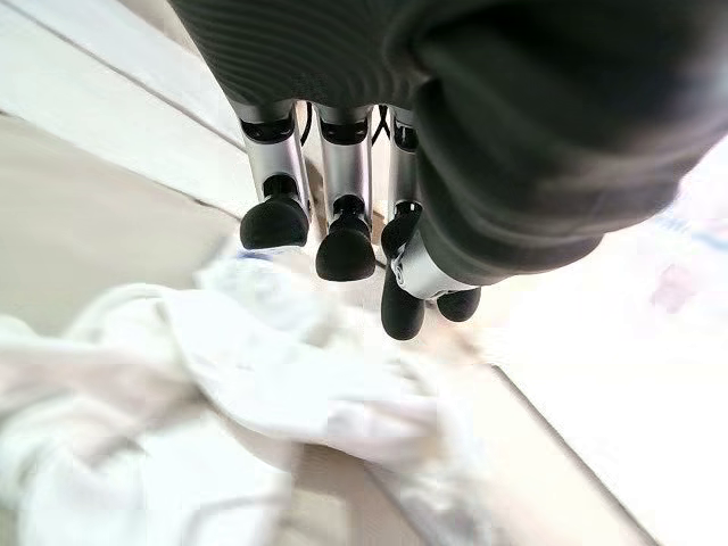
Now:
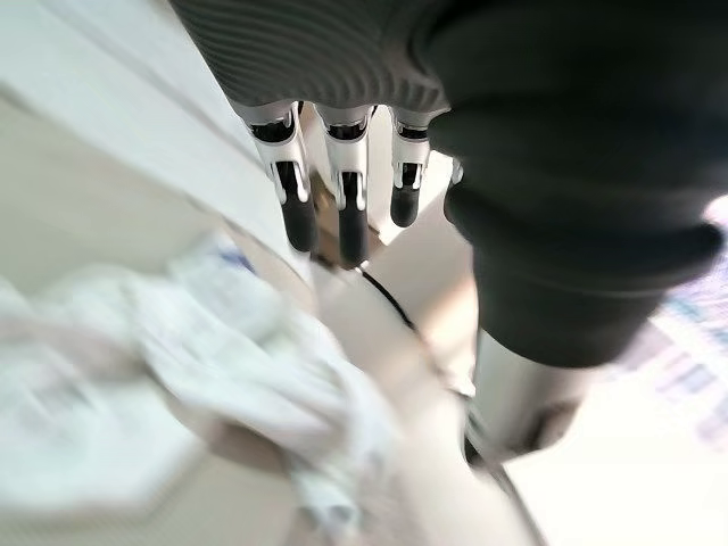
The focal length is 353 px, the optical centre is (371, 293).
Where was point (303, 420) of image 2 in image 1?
[390, 428]
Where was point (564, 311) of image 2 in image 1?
on the gripper
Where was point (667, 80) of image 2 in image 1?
on the gripper
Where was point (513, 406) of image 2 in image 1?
moved
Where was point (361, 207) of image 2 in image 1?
moved
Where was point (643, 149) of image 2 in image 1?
on the gripper
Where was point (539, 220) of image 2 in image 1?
on the gripper
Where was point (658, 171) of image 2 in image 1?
on the gripper
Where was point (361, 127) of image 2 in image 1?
on the gripper
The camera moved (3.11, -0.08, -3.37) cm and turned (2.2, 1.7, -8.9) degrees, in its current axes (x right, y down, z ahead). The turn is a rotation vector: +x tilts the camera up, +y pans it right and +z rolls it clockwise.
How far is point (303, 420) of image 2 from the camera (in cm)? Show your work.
Match in image 1: (390, 428)
Lens distortion: small
Without the rotation = (390, 428) rotated by (-2.2, -1.7, 8.9) degrees = (357, 444)
Parallax in x = 357 − 303 = 54 px
Pixels from centre = 357 − 371 = -14 px
Depth = (focal length × move right − pixels from centre × move ahead) / parallax = (353 × 3.11 − (-14) × (-3.37)) / 54 = (1097.83 − 47.18) / 54 = 1050.65 / 54 = 19.5 cm
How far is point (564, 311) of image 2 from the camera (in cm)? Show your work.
Match in image 1: it moves with the camera, so can't triangulate
Depth ≈ 6.0 cm
